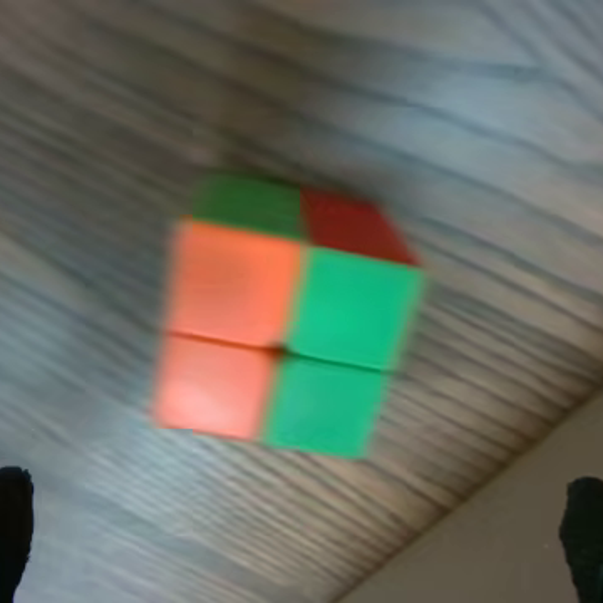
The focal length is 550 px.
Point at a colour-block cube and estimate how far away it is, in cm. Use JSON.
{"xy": [297, 275], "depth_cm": 11.1}
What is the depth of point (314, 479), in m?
0.195
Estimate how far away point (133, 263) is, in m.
0.161
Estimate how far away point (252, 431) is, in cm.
12.6
